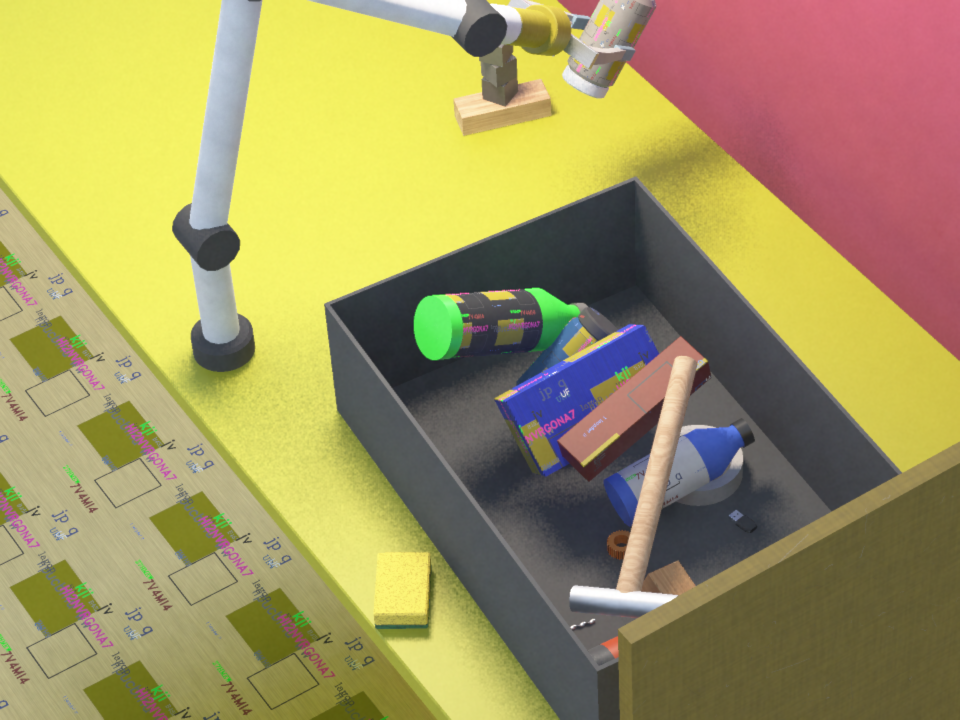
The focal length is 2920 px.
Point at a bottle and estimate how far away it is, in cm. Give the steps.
Pixel: (490, 323)
Edges: (498, 291), (503, 353)
Size in pixels = √((503 - 498)² + (353 - 291)²) = 62 px
Actual size ≈ 6.8 cm
Distance = focal length × actual size / size in pixels = 2920 × 6.8 / 62 = 320.3 cm
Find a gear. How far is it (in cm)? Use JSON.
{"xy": [616, 540], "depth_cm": 317.0}
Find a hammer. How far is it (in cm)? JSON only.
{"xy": [645, 511], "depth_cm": 298.8}
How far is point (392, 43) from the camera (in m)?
3.80
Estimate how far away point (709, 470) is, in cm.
315.6
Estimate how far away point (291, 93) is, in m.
3.74
